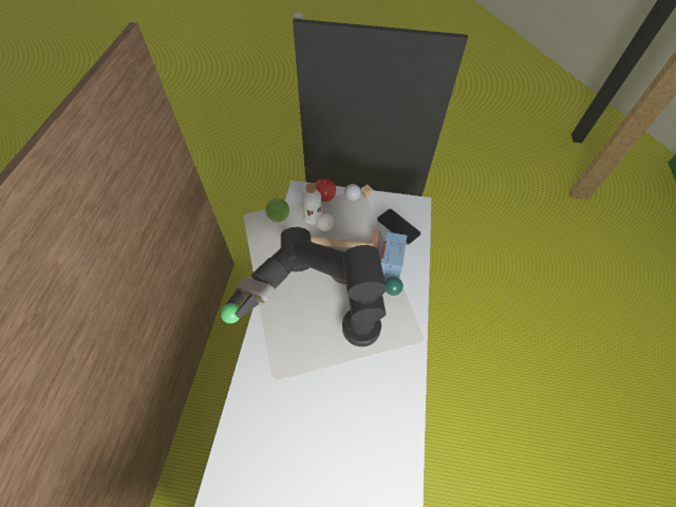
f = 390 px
Tell me the distance from the camera to the phone @ (398, 225). Give it in m.
The phone @ (398, 225) sits about 1.28 metres away.
The bottle @ (312, 204) and the spot at pixel (394, 407): distance? Give it in m.
About 0.62 metres.
What's the z-distance of the spot at pixel (377, 232) from the camera? Give it in m.
It's 1.24 metres away.
How far away does the box @ (393, 255) sit from the point where this was shot? Give it in m.
Close to 1.14 metres.
What depth would a depth sensor at the camera report for the bottle @ (312, 204)? Give it in m.
Around 1.20 metres.
quick q: the spot at pixel (399, 219) under 0.9 metres from the cam?
nope
